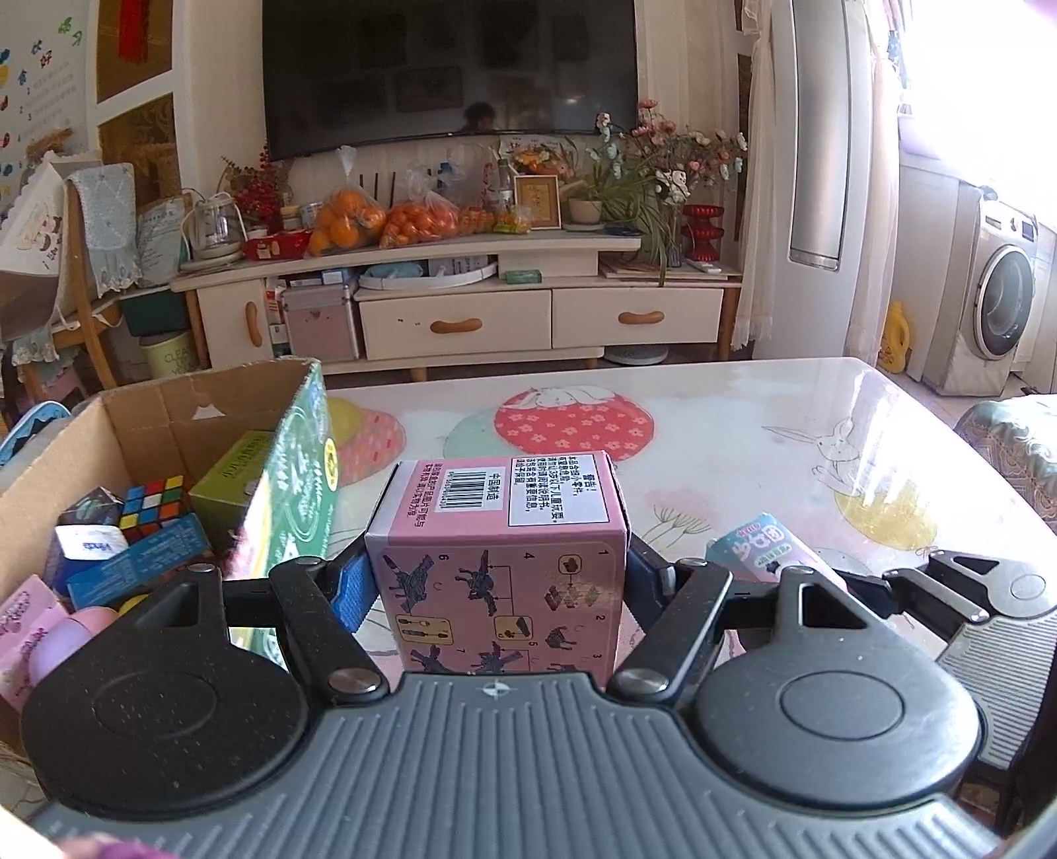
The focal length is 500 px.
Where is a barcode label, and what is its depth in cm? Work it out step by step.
Position in the image: (469, 491)
Opposite edges: (441, 490), (502, 488)
Span in pixels = sqrt((502 - 441)^2 + (490 - 488)^2) = 61 px
True span: about 1.5 cm
Depth = focal length * true span / span in pixels = 500 * 1.5 / 61 = 12.3 cm
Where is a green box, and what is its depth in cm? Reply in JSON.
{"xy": [231, 476], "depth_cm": 25.9}
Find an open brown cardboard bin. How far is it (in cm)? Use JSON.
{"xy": [165, 410], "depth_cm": 29.2}
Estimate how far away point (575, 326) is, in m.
1.309
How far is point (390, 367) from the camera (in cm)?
124.4
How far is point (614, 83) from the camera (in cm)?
122.0
